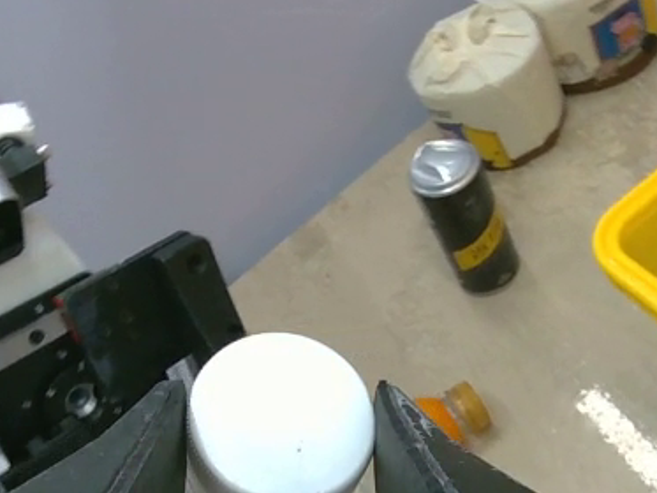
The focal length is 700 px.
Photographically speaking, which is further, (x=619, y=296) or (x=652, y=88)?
(x=652, y=88)

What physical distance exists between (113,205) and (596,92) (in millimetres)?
488

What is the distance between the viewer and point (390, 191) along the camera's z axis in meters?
0.76

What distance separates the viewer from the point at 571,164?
2.166ft

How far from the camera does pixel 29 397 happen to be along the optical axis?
0.25 meters

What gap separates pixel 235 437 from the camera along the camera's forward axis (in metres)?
0.13

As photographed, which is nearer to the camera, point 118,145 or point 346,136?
point 118,145

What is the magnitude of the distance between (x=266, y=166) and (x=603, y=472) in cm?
45.2

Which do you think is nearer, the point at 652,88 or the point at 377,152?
the point at 652,88

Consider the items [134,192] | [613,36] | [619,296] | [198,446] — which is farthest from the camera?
[134,192]

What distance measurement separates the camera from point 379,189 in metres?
0.77

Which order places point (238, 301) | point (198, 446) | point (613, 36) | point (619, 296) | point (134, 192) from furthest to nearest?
point (238, 301) → point (134, 192) → point (613, 36) → point (619, 296) → point (198, 446)

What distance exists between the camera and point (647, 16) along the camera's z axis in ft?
2.13

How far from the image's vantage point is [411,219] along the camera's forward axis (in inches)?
28.35

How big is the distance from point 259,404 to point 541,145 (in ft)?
1.95

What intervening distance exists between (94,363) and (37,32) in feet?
1.42

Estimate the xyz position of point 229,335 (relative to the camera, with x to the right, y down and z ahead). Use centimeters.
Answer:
(-3.9, 3.5, 27.1)

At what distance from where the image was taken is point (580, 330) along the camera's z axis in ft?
1.85

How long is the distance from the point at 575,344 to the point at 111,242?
466 millimetres

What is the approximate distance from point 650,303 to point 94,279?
228 millimetres

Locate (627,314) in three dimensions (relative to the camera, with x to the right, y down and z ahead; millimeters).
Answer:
(234, 54, 552)

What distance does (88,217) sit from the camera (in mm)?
700

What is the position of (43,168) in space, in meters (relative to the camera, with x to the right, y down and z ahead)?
(-0.098, -0.027, 0.236)
